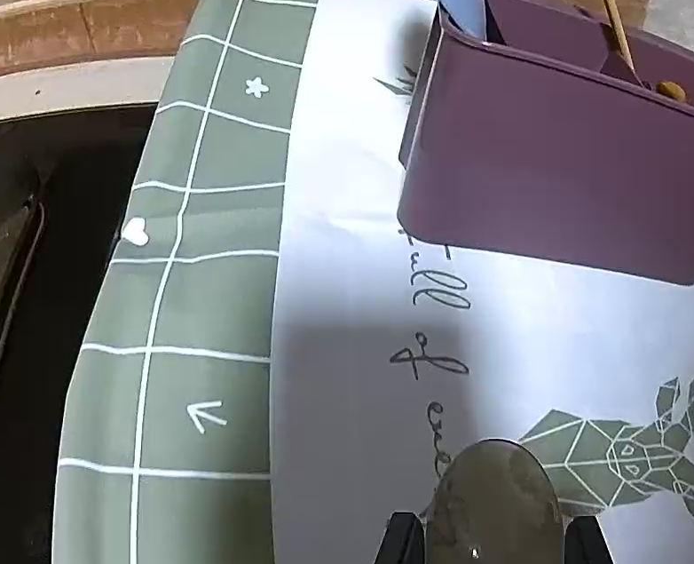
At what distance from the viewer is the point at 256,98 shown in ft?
0.973

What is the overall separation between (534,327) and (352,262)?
0.088m

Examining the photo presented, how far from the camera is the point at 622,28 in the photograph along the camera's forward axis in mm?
227

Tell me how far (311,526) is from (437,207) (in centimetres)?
14.6

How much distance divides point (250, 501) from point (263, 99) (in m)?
0.215

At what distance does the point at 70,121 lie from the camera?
0.980 feet

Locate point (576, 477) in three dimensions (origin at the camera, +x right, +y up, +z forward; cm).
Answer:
(8.9, -7.6, 19.0)

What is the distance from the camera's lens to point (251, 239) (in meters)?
0.245

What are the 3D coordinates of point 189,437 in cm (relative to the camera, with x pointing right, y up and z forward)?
(-5.9, -5.2, 18.7)

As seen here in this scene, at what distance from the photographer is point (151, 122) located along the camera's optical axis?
0.297m

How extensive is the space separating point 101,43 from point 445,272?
302 mm

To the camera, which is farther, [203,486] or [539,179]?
[539,179]

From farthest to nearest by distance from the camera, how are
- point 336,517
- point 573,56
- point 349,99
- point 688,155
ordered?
point 349,99, point 573,56, point 688,155, point 336,517

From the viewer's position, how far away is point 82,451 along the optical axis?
0.563ft

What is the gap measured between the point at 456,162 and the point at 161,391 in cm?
14.8

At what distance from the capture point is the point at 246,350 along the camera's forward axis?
0.212 metres

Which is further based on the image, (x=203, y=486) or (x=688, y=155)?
(x=688, y=155)

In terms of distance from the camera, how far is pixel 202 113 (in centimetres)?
27.9

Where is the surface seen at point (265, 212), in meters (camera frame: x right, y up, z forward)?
(-0.039, 0.033, 0.256)

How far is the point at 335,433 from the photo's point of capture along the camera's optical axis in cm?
19.7

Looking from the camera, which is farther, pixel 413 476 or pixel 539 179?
pixel 539 179

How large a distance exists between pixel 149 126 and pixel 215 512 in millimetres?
218

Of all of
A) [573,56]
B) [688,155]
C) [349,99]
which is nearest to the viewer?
[688,155]
